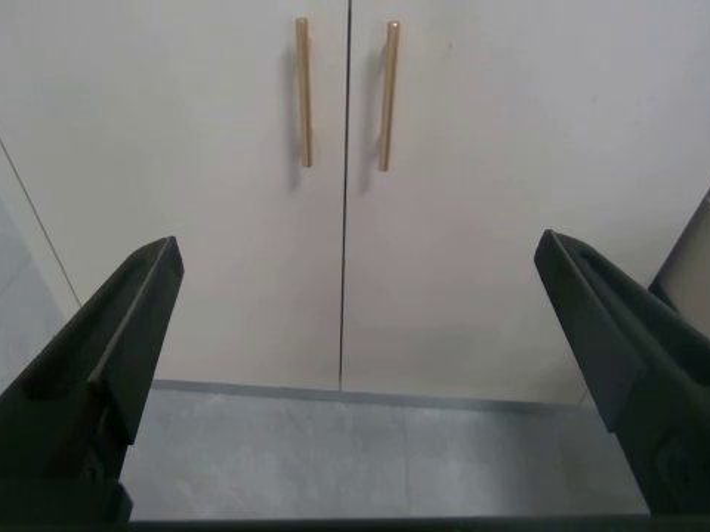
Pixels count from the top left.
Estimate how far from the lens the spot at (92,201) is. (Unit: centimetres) 54.9
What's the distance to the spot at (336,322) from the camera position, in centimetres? 69.3
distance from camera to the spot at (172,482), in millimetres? 788
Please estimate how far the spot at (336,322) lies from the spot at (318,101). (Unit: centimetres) 33.3
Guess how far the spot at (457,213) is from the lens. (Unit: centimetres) 55.6
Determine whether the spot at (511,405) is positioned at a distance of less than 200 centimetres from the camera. yes
